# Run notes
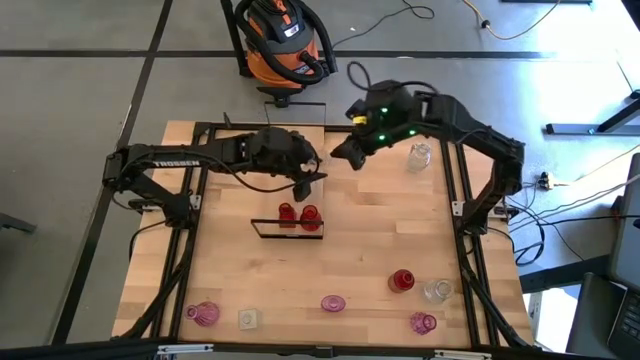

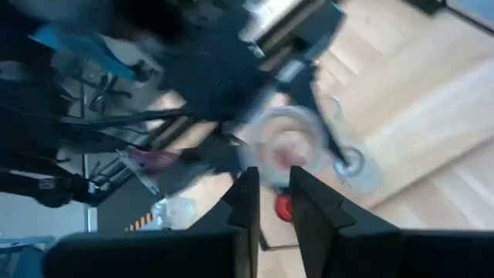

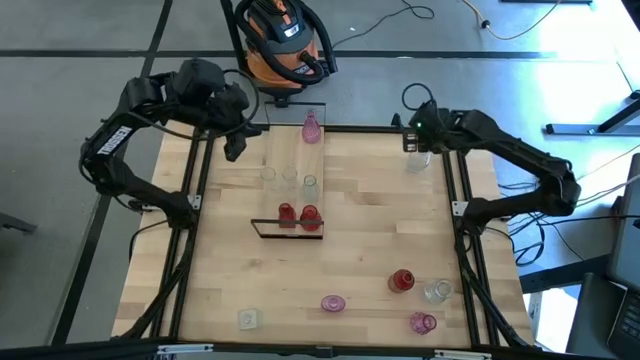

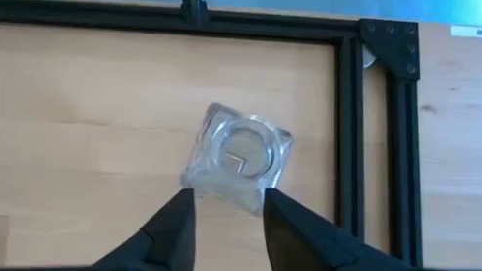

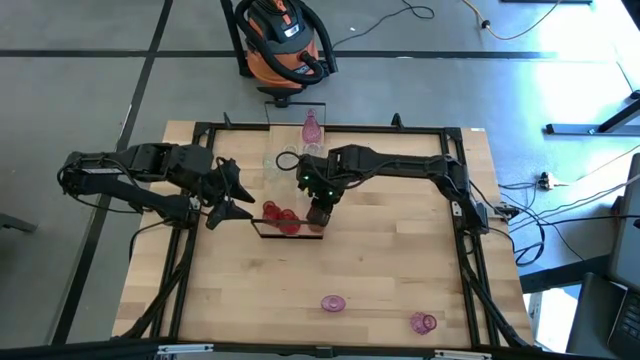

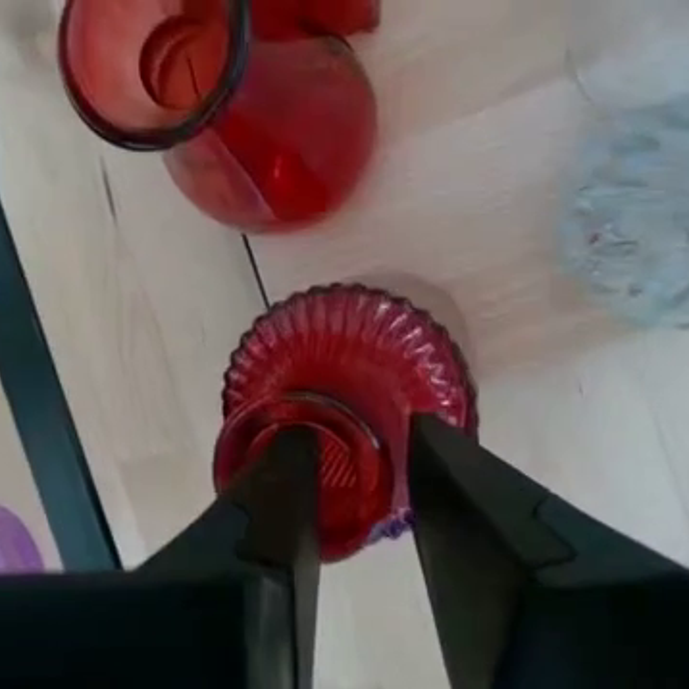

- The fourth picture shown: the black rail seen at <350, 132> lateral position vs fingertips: 13.4 centimetres to the right
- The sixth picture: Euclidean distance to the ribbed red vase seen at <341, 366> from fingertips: 2.4 centimetres
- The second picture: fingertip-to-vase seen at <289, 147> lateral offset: 2.2 centimetres to the right
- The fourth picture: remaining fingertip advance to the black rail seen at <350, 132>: 20.2 centimetres
